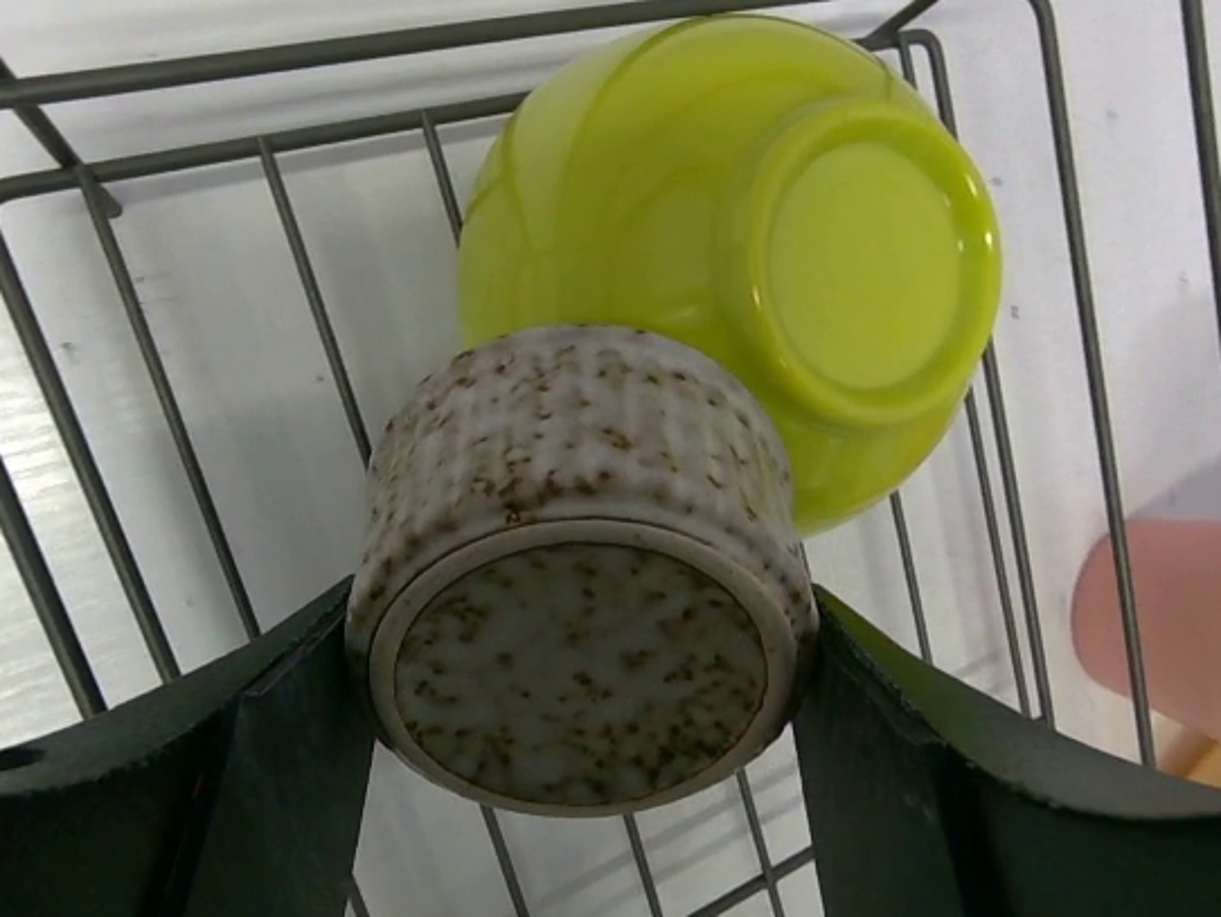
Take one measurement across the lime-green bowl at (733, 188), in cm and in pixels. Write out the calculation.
Real span ~ 8.6 cm
Opposite edges: (518, 111), (973, 369)
Apparent span = sqrt((973 - 518)**2 + (369 - 111)**2) = 523 px
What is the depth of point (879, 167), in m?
0.130
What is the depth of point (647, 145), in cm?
13.0
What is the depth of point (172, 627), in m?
0.176
